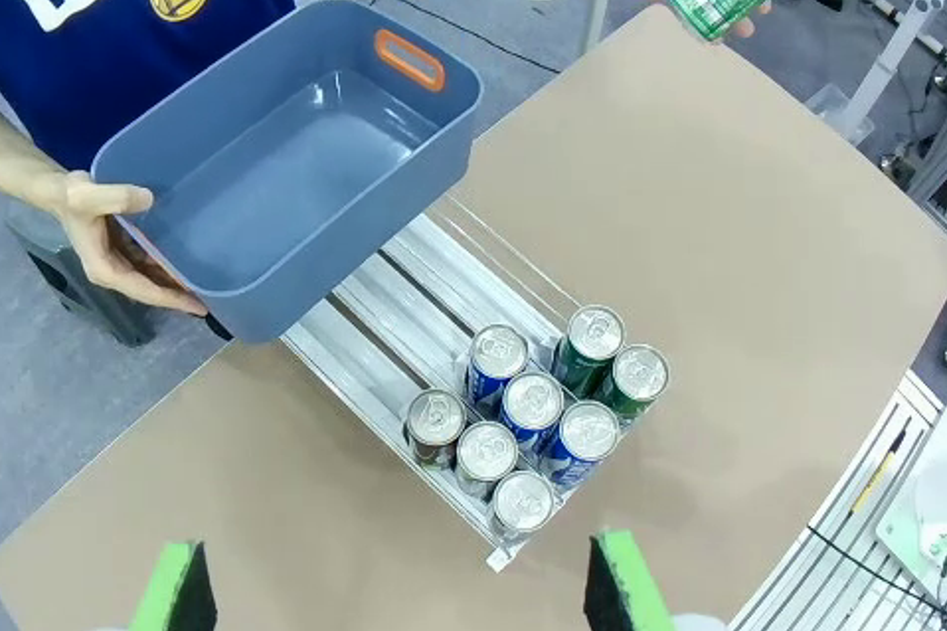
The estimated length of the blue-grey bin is 30.3cm.
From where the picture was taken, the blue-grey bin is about 65.3cm away.
